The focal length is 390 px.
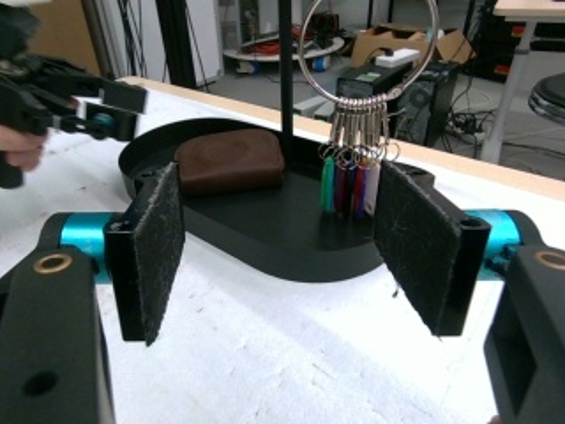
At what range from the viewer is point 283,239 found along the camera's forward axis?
1.038 ft

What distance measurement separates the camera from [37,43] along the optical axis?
5.280 feet

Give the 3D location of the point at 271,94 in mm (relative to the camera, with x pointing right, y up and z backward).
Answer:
(-77, 750, -2453)

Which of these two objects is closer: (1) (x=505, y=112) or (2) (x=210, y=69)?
(1) (x=505, y=112)

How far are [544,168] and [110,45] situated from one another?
6.737 ft

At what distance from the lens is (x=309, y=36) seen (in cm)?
292.6

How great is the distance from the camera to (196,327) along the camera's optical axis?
246mm

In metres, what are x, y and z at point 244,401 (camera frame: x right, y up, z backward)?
(-0.021, -0.103, -0.207)

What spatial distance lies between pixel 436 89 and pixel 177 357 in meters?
1.662

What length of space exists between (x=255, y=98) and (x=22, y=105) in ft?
7.439

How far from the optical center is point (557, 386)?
0.058 metres

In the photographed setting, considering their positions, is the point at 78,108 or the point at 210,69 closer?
the point at 78,108

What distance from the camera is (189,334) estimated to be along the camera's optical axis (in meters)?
0.242

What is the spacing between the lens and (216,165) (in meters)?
0.366

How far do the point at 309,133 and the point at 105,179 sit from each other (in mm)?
254

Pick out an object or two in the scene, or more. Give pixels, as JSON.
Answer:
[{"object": "metal ring", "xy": [366, 48]}]

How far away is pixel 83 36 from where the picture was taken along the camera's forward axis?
174.1cm

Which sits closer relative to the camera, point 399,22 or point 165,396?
point 165,396
